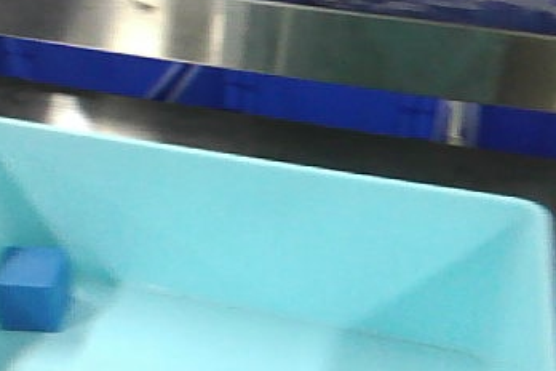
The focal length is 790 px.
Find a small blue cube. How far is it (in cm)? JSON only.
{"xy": [31, 285], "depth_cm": 43.4}
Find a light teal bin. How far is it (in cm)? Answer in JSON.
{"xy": [269, 290], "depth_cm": 46.6}
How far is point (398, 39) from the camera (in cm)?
60.0
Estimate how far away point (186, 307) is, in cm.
47.7
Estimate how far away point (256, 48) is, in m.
0.63
